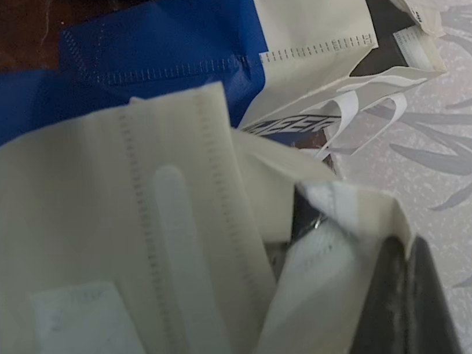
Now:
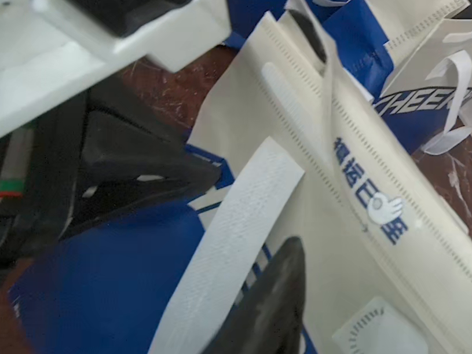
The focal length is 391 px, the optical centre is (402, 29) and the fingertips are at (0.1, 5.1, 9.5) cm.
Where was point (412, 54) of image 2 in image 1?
[293, 78]
